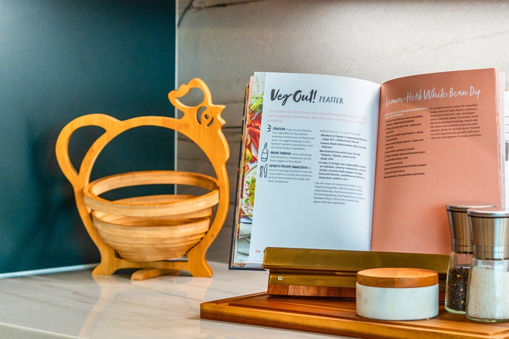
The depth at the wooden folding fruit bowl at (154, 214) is 1.76 m.
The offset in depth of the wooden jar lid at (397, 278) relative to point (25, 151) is -0.40 m.
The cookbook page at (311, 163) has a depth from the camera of 1.61 m.
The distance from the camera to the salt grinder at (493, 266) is 1.41 m.
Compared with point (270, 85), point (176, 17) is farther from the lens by 0.43 m.
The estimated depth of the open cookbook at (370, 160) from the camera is 1.61 m.
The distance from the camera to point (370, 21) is 1.84 m.
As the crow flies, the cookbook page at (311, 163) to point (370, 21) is 0.33 m.
